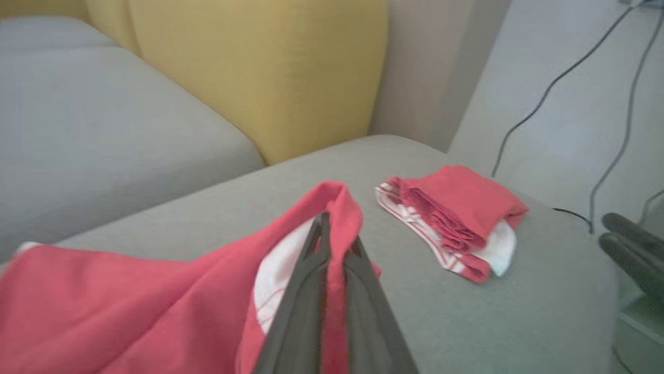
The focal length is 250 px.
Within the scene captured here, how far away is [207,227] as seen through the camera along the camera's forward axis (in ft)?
0.981

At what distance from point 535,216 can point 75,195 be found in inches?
29.01

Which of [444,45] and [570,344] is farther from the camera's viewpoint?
[444,45]

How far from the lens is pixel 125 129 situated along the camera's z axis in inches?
18.96

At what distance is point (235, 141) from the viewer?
0.566 m

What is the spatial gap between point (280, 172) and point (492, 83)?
27.27 inches

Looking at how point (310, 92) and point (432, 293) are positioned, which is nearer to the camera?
point (432, 293)

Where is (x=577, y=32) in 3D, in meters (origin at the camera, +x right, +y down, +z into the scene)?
(0.583, -0.393, 0.565)

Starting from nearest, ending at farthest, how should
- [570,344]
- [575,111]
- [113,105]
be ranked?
[570,344] < [113,105] < [575,111]

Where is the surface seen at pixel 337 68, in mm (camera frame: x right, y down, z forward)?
(11, -271, 529)

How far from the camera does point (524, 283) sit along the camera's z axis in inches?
12.06

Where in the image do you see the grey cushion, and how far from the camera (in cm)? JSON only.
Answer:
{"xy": [467, 321], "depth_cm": 25.2}

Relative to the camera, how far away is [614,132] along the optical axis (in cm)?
57.6

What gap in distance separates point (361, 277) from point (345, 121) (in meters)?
0.606

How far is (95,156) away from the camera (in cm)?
41.6

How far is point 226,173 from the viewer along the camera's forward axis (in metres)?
0.523

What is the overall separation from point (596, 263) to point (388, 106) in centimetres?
54.3

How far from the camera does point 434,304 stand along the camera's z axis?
0.848ft

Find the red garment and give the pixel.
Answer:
(129, 306)
